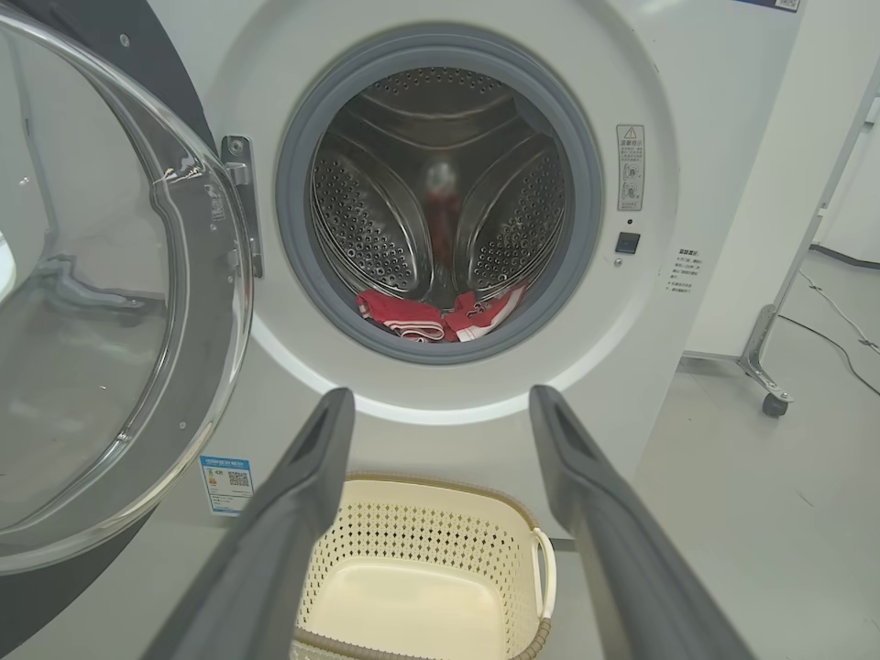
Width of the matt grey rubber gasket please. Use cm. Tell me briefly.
Edge to edge, the matt grey rubber gasket spans 33 cm.
